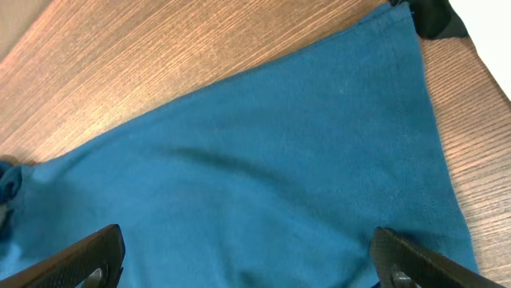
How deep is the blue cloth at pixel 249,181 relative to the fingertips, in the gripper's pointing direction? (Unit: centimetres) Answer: around 13.8 cm
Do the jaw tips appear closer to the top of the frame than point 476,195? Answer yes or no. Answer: no
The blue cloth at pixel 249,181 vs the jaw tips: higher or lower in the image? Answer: higher
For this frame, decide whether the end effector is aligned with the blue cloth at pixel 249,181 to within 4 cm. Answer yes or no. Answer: no
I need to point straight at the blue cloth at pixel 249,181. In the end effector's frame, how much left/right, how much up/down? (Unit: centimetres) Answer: left 0.4 cm; down 6.4 cm
